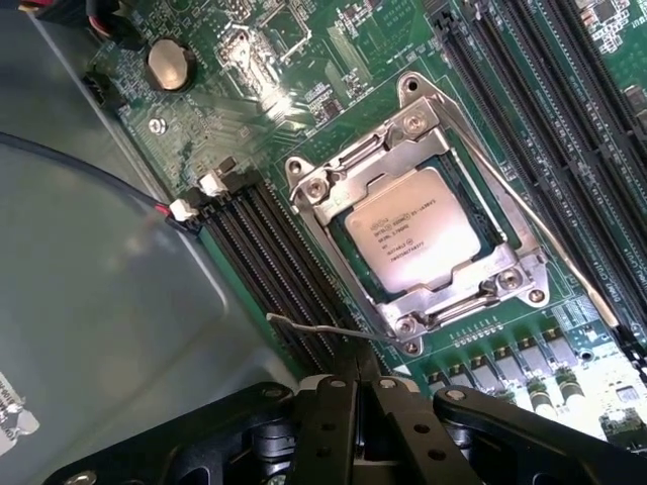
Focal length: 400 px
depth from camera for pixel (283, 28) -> around 15.5 centimetres
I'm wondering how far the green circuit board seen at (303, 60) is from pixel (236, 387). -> around 14.1 centimetres
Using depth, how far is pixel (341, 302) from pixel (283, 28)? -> around 11.6 centimetres
